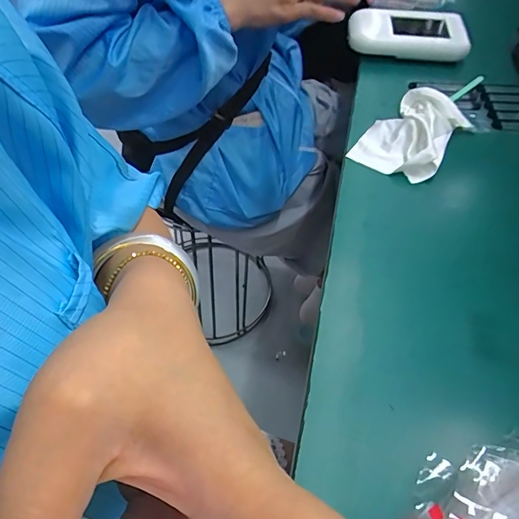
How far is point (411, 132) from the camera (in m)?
0.47
